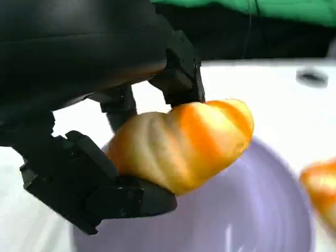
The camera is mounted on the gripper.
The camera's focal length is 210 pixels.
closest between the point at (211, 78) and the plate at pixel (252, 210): the plate at pixel (252, 210)
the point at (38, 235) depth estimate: 7 in
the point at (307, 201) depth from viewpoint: 7 in
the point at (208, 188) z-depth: 8 in
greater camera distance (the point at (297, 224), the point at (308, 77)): the point at (308, 77)
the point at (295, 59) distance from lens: 26 in
